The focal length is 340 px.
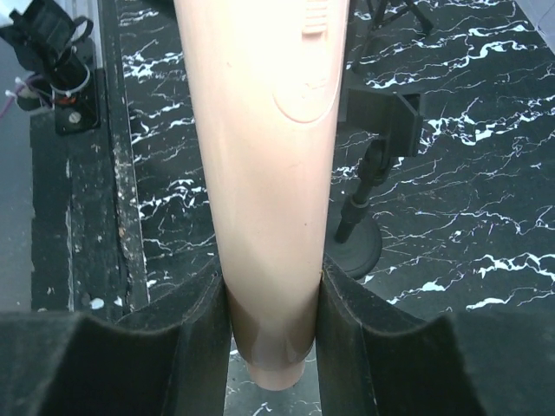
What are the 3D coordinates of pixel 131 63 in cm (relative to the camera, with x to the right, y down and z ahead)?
(-25.6, -25.8, 58.8)

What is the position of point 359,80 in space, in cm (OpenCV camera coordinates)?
(13.3, -21.4, 55.3)

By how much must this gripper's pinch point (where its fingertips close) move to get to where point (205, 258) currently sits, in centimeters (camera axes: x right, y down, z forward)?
(-9.5, 4.4, 30.8)

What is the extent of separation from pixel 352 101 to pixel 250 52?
18.5 cm

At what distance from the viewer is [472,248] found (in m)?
0.447

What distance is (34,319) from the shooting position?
33 mm

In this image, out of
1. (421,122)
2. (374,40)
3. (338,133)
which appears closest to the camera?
(421,122)

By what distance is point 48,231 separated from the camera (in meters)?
0.481

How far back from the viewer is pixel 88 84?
1.858 ft

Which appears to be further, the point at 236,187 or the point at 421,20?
the point at 421,20

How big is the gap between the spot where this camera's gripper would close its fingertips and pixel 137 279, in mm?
367

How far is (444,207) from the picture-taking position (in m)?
0.468

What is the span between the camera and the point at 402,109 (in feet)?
0.620

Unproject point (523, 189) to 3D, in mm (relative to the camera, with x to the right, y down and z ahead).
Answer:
(345, -31, 473)

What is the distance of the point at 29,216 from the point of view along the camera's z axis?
0.491 m

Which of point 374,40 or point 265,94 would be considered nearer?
point 265,94

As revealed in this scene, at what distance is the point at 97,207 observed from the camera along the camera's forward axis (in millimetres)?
495

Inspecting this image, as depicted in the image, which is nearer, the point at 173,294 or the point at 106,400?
the point at 106,400

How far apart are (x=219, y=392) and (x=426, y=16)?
0.689 meters

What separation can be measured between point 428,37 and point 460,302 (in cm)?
44.4

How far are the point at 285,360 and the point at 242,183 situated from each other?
0.074m

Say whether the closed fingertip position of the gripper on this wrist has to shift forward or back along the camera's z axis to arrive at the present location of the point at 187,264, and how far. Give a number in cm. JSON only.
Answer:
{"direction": "forward", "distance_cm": 30.6}

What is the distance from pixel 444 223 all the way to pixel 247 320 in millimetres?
425

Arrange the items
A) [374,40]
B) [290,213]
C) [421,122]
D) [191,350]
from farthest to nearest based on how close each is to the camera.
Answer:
[374,40] > [421,122] > [290,213] > [191,350]

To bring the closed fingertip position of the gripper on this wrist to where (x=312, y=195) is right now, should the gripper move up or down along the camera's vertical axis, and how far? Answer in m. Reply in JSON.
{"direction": "up", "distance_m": 0.024}

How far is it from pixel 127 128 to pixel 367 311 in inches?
21.86

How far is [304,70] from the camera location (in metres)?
0.064
